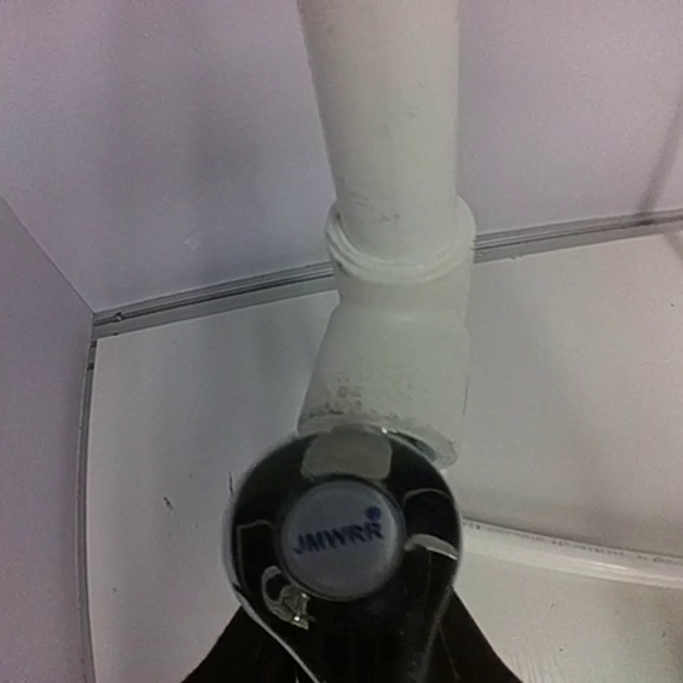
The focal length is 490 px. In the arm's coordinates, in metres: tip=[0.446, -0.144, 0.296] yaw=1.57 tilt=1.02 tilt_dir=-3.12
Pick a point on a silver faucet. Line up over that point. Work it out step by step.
Silver faucet: pixel (343, 544)
Where the gripper would land: (359, 577)
Gap right in the image: about 0.000 m
Gap up in the image: about 0.001 m
Image right, in the arm's axes = (cos(yaw), sin(yaw)) = (cos(1.57), sin(1.57)) = (0.001, 1.000)
Image up, in the arm's axes = (-sin(yaw), cos(yaw)) = (-1.000, 0.001)
Move = gap right * image right + gap up * image up = 0.000 * (0.001, 1.000) + 0.001 * (-1.000, 0.001) = (-0.001, 0.000) m
Target = tip + move = (0.446, -0.144) + (-0.001, 0.000) = (0.445, -0.144) m
Distance to move = sqrt((-0.001)^2 + 0.000^2) = 0.001 m
Lined up before the move (within 0.02 m)? 0.001 < 0.02, so yes
